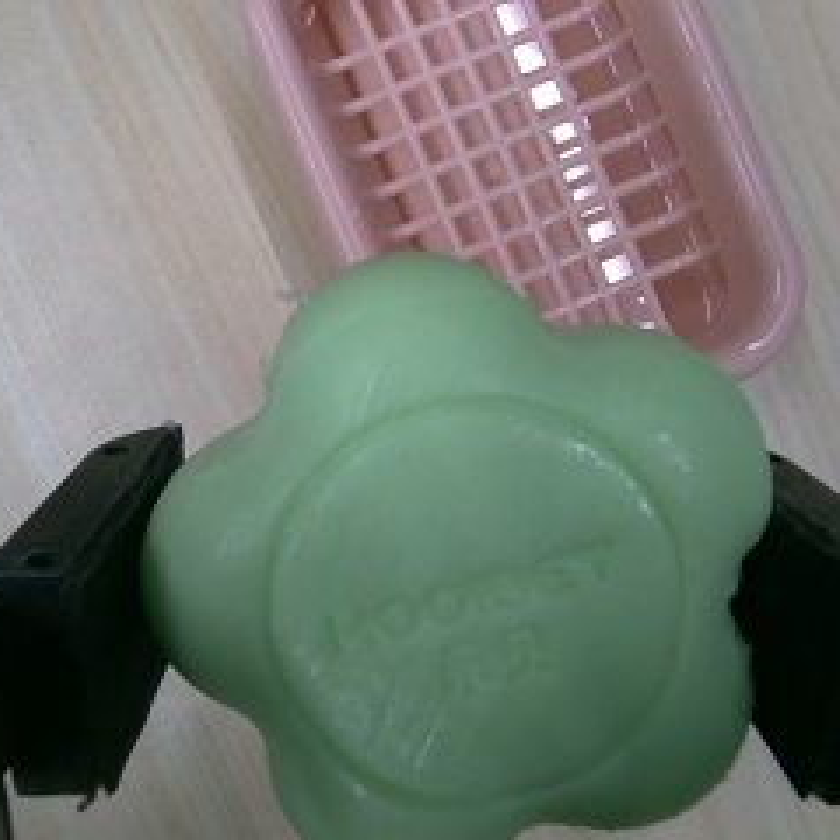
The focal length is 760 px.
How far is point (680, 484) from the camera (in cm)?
6.6
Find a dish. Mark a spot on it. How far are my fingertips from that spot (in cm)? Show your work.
Where the fingertips would meet: at (412, 463), depth: about 11.2 cm
Dish: at (523, 159), depth: about 16.7 cm
Ahead = object depth - fingertip depth = 16.7 - 11.2 = 5.5 cm
Right of the fingertips: about 2.9 cm
Down from the fingertips: about -6.4 cm
Distance = sqrt(ahead^2 + right^2 + down^2) = sqrt(5.5^2 + 2.9^2 + (-6.4)^2) = 8.9 cm
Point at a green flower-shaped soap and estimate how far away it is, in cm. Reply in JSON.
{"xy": [460, 572], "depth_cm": 6.4}
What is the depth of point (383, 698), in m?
0.065
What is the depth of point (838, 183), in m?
0.181
